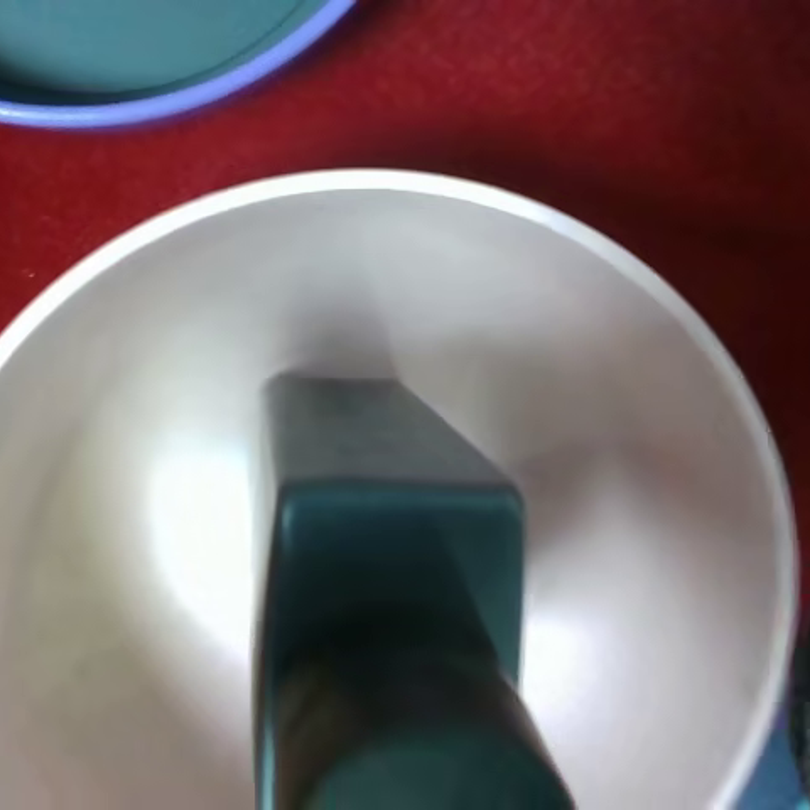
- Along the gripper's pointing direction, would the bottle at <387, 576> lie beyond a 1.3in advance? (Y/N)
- N
